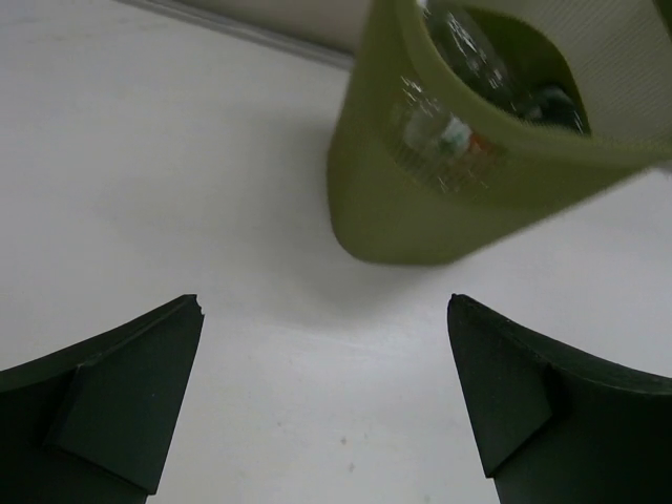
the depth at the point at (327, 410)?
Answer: 43.5 cm.
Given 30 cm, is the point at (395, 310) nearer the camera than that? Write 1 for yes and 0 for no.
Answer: 0
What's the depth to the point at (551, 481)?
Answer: 8.0 cm.
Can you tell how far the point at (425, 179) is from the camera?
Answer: 31.3 cm.
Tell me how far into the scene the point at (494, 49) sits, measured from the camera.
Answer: 40.2 cm.
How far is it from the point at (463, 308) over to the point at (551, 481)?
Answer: 5.9 cm.
